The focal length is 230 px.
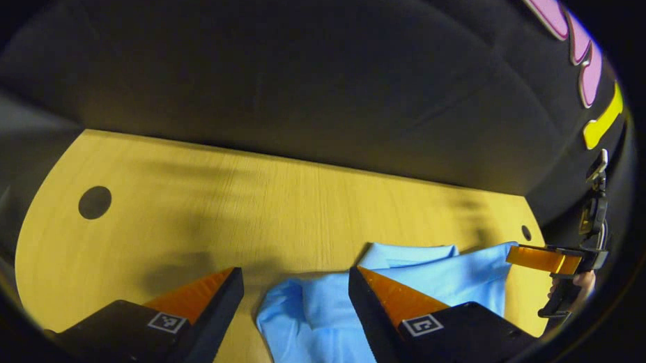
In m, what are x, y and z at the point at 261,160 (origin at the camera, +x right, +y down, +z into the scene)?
(-0.074, -0.029, 0.261)

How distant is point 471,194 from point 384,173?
0.208 m

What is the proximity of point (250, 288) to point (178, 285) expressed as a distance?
6.8 centimetres

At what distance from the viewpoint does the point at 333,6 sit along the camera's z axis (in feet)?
0.274

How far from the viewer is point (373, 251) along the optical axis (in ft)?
0.750

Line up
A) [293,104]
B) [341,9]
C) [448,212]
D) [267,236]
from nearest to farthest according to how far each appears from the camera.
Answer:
[341,9], [293,104], [267,236], [448,212]

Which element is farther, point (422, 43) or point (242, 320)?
point (242, 320)

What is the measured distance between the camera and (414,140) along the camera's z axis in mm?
216

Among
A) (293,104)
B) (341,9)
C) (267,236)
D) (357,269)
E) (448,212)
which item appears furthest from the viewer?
(448,212)

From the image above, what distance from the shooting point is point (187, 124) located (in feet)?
0.617

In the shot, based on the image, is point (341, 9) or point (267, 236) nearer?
point (341, 9)

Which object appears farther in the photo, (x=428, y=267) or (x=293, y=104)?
(x=428, y=267)

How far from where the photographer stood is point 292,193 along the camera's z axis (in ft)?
0.813

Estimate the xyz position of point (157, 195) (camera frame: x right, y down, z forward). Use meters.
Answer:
(-0.176, 0.019, 0.190)

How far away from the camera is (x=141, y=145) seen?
215mm

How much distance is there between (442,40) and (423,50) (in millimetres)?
17

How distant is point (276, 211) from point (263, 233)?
3.1 centimetres

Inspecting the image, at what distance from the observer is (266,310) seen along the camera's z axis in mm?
159

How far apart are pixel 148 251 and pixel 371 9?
0.903ft

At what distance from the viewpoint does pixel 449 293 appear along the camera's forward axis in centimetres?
20.7

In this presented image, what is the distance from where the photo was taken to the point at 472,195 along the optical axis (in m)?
0.355

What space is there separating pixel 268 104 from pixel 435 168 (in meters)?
0.235

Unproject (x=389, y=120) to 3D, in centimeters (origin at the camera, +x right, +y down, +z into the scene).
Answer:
(6.1, -6.1, 18.8)
